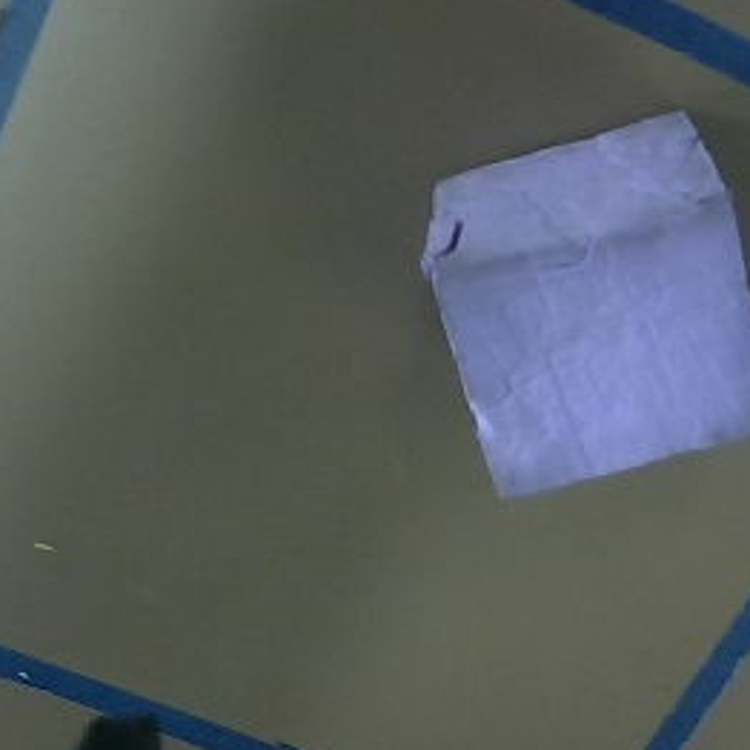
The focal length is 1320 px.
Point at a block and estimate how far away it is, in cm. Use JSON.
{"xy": [582, 261], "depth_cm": 26.5}
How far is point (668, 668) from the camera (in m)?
0.373
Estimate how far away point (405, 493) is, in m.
0.351
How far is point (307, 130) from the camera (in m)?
0.315
